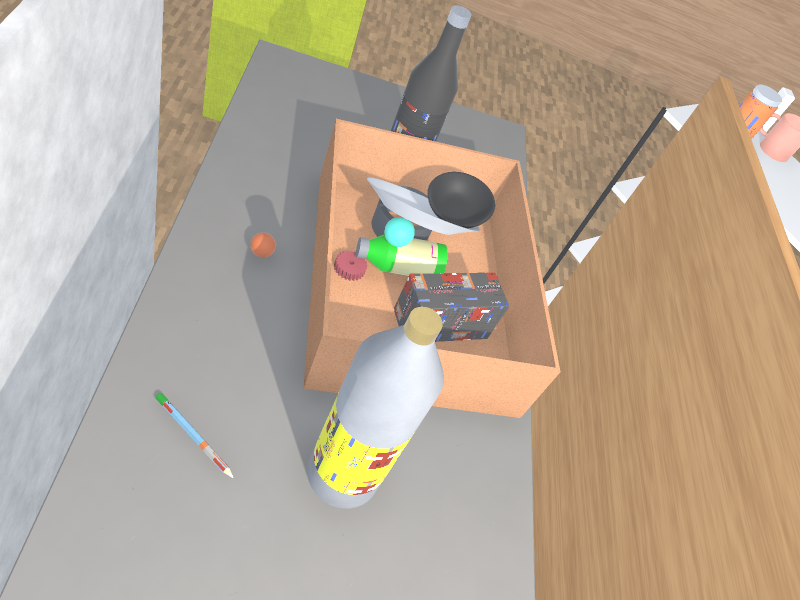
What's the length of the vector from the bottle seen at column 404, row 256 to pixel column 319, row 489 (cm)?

36.5

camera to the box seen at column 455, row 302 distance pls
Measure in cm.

93.5

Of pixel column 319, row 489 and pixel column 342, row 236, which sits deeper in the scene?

pixel column 342, row 236

